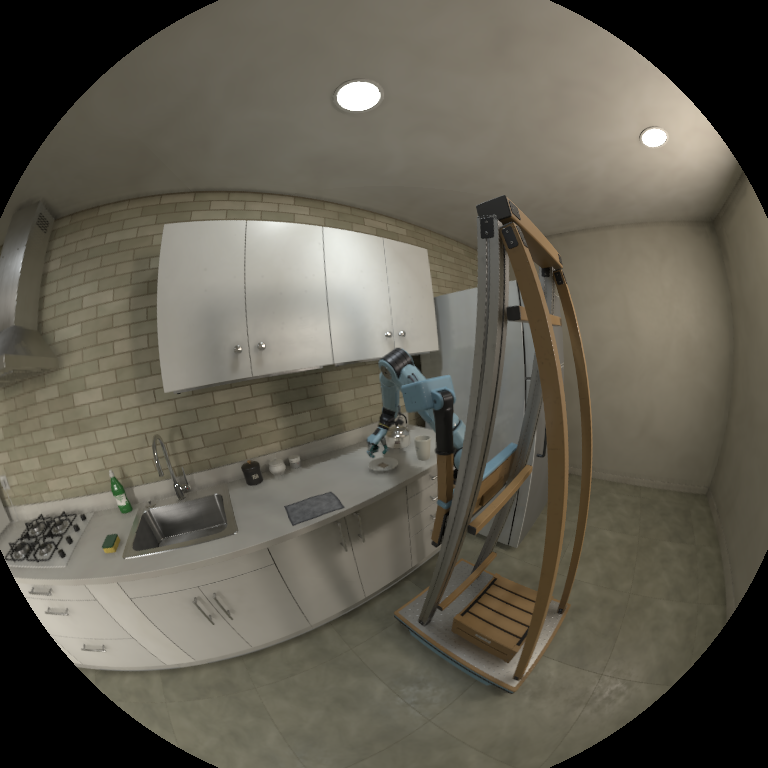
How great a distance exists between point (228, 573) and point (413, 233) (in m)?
2.453

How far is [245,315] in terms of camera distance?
835mm

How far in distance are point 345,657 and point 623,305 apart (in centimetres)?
323.0

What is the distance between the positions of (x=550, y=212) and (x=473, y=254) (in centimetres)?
107.2

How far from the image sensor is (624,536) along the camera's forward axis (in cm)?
100.7

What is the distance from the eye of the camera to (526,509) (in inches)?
49.69

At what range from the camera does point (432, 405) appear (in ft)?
1.878

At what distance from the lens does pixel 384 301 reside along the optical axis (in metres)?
1.242

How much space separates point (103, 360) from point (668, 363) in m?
3.860

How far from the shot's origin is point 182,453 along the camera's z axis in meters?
0.947

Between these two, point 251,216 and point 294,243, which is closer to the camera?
point 294,243

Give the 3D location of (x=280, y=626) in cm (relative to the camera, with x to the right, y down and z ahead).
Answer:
(-49.4, 115.7, 72.7)

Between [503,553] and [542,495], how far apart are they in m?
0.521

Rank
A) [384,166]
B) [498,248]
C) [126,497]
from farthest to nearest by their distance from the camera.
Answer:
[384,166] > [126,497] > [498,248]

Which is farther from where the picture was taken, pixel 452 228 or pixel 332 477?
pixel 452 228

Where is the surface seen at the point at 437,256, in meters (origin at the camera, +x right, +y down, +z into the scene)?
(0.480, -1.143, 2.027)

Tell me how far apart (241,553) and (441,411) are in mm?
795

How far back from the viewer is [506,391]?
4.250ft

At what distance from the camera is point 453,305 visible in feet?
4.837

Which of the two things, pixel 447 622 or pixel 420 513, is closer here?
pixel 447 622

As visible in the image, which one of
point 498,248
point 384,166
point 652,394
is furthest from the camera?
point 652,394

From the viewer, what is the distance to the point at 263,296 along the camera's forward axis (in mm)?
871

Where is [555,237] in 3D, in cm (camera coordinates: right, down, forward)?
(171.3, -146.3, 180.5)
